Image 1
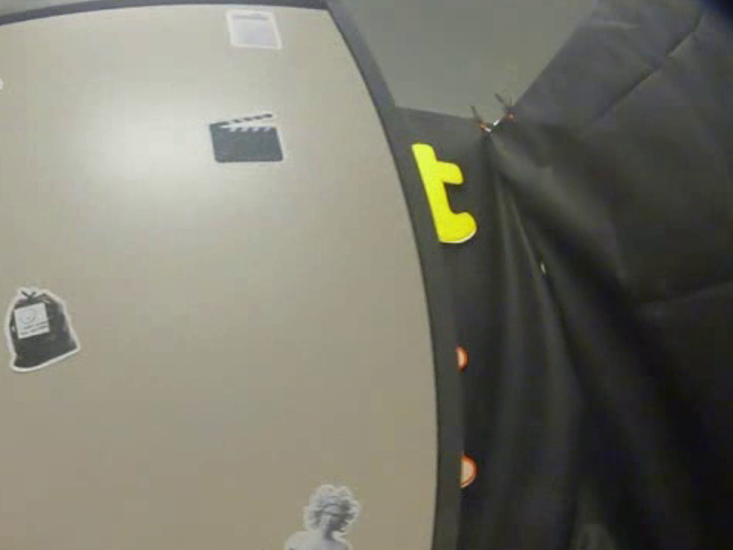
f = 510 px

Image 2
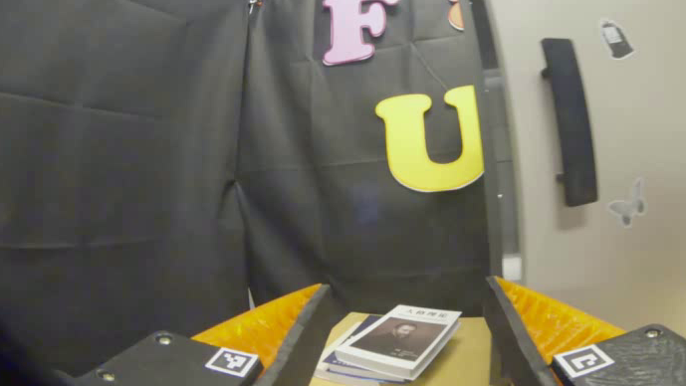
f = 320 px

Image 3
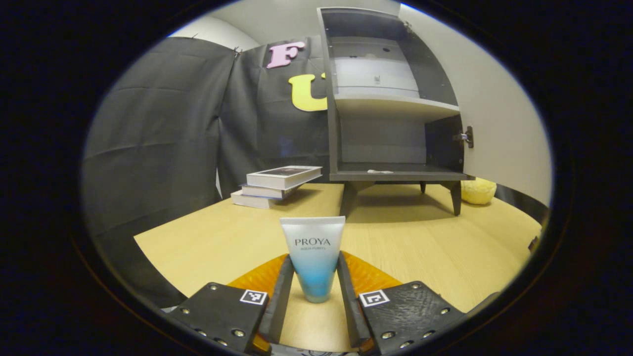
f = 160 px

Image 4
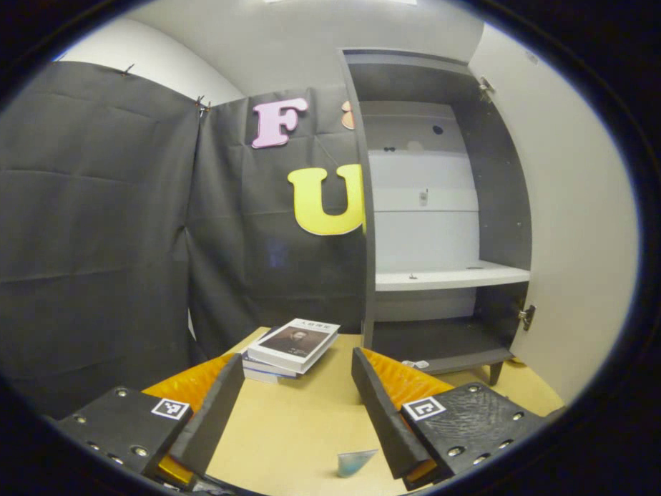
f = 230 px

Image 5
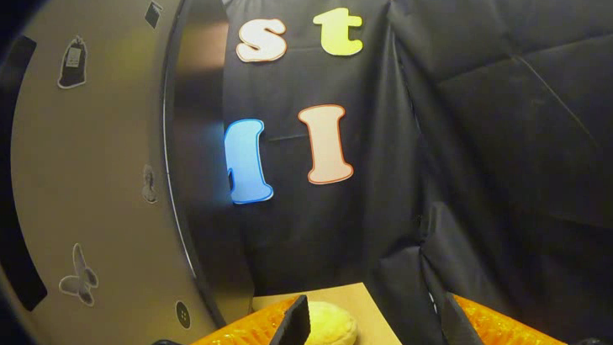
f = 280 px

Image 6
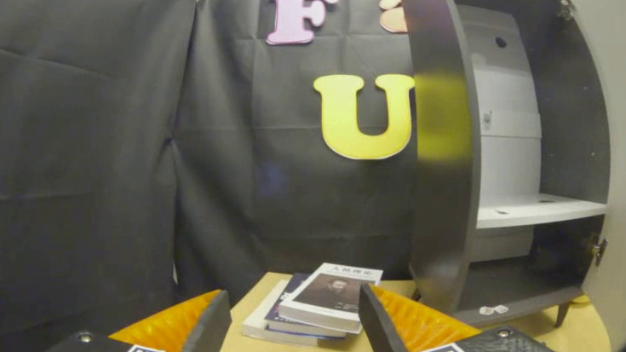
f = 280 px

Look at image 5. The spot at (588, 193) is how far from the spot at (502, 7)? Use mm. Approx. 472mm.
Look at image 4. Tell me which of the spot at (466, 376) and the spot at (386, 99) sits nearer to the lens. The spot at (466, 376).
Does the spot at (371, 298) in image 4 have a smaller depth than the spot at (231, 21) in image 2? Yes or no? Yes.
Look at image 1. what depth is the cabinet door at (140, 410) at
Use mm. Approx. 218mm.
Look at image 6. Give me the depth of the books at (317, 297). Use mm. Approx. 517mm.
